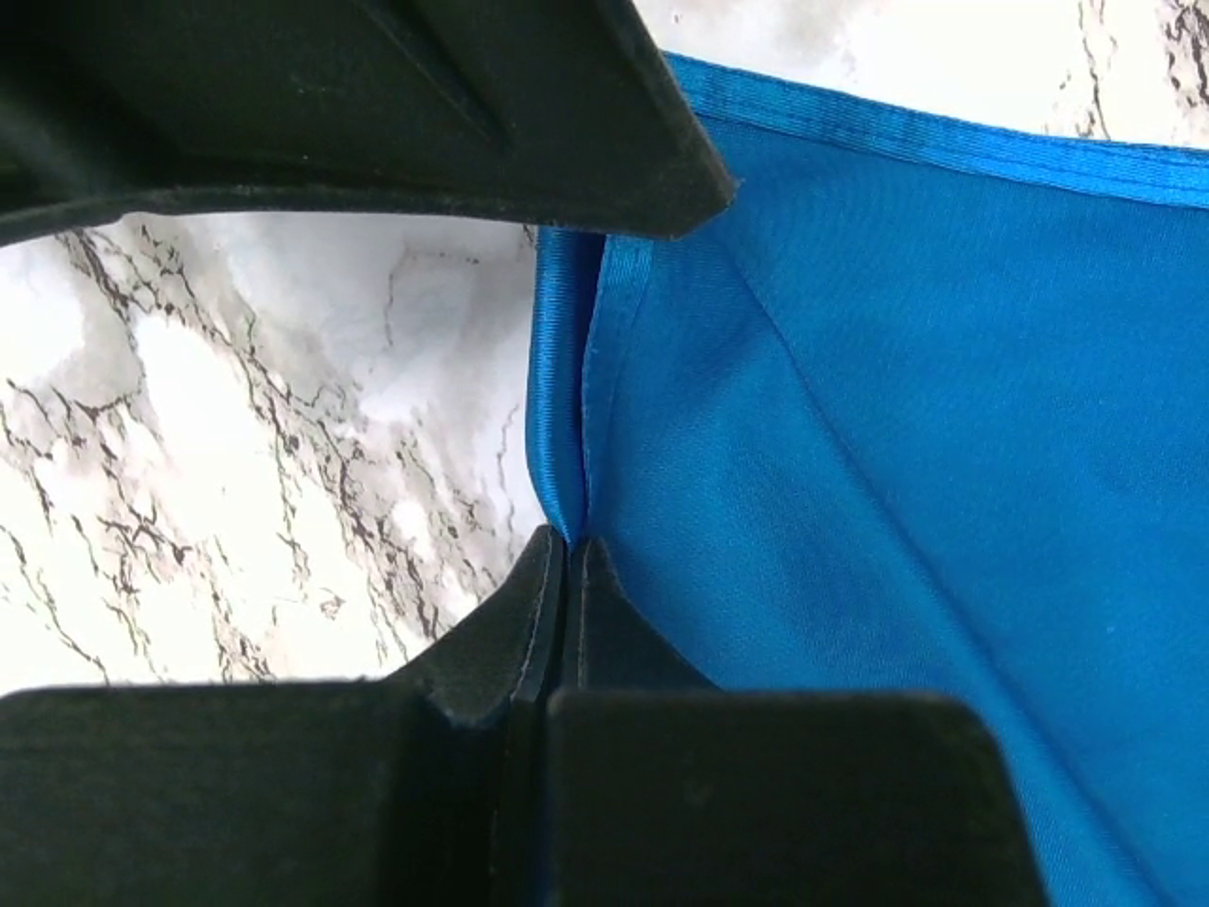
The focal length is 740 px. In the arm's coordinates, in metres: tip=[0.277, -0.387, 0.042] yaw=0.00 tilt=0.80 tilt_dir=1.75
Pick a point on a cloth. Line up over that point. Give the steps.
Cloth: pixel (875, 429)
Where the gripper would land: (600, 534)
Error right in the picture ≈ 0.061 m
Error up in the picture ≈ 0.024 m
Picture right, in the arm's axes = (cos(yaw), sin(yaw)) = (cos(0.00), sin(0.00)) = (1.000, 0.000)
Picture up, in the arm's axes = (-sin(yaw), cos(yaw)) = (0.000, 1.000)
Move = error right * picture right + error up * picture up = 0.061 * (1.000, 0.000) + 0.024 * (0.000, 1.000) = (0.061, 0.024) m
New position = tip + move = (0.277, -0.387) + (0.061, 0.024) = (0.338, -0.363) m
Length of the move = sqrt(0.061^2 + 0.024^2) = 0.066 m
Lined up before moving (within 0.02 m)? 0.066 >= 0.02, so no
